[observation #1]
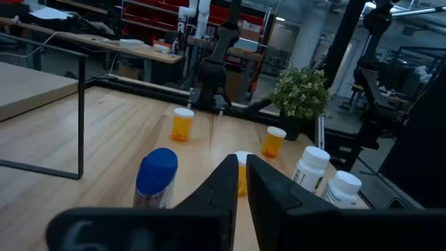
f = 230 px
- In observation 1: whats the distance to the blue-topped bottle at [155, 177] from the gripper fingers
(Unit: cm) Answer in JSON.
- {"result_cm": 17.0}
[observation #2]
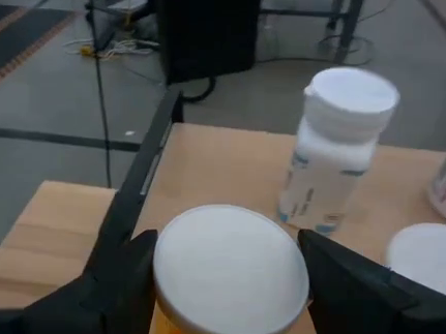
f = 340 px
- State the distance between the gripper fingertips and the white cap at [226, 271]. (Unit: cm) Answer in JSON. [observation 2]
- {"result_cm": 1.9}
